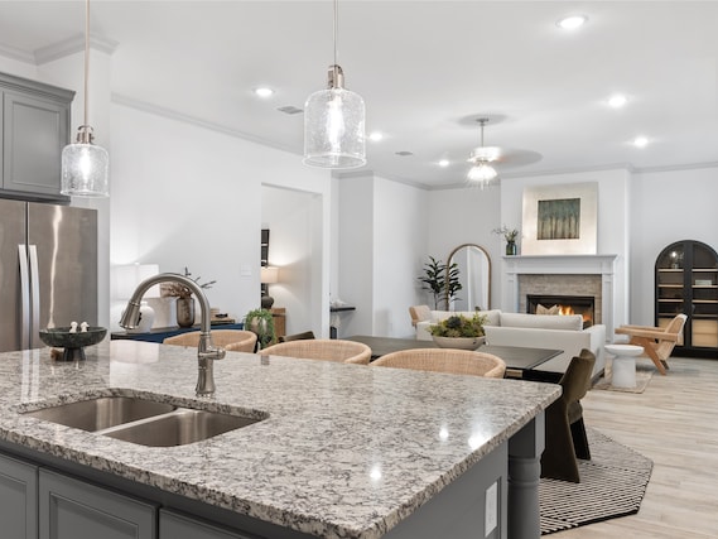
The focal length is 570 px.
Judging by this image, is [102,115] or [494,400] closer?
[494,400]

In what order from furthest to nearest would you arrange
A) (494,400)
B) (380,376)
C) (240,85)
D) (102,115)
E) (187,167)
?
1. (187,167)
2. (240,85)
3. (102,115)
4. (380,376)
5. (494,400)

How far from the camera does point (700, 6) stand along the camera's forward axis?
3520 millimetres

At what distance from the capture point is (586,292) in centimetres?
873

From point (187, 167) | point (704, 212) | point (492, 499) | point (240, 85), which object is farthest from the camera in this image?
point (704, 212)

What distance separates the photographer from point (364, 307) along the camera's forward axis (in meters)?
8.86

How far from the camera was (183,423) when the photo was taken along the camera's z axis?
1657 millimetres

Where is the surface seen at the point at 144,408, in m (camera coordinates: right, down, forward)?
(-0.67, 0.43, 1.78)

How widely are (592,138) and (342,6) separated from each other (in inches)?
175

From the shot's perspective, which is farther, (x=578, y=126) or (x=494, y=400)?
(x=578, y=126)

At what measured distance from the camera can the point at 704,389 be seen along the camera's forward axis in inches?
244

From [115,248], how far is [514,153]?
4511 mm

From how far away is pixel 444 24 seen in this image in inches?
147

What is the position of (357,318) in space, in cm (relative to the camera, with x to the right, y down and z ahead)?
(-2, 76, 891)

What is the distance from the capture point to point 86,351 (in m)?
2.60

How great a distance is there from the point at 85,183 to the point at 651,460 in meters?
3.85

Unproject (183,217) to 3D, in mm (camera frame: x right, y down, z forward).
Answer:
(-1783, -526, 5811)

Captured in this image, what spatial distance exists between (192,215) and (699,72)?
15.5ft

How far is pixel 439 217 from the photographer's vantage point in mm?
10503

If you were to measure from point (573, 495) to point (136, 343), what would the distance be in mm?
2551

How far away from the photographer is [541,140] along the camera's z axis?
6938mm

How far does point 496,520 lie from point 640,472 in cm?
267

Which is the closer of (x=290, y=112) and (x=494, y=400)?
(x=494, y=400)
